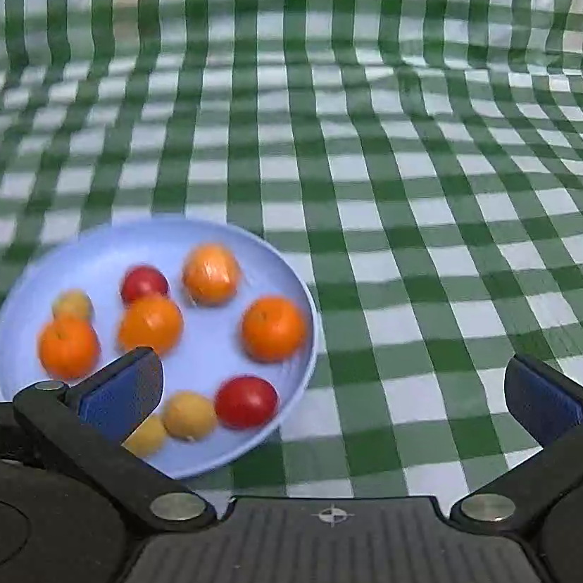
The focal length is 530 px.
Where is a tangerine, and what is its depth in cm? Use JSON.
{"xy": [274, 329], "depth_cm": 29.1}
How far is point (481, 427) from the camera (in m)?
0.28
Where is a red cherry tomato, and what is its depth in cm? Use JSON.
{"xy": [246, 402], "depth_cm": 25.7}
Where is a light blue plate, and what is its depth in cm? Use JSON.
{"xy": [93, 262], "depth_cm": 34.0}
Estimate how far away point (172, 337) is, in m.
0.29
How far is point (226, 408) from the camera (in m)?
0.26
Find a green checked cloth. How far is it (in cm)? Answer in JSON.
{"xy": [427, 27], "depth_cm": 64.7}
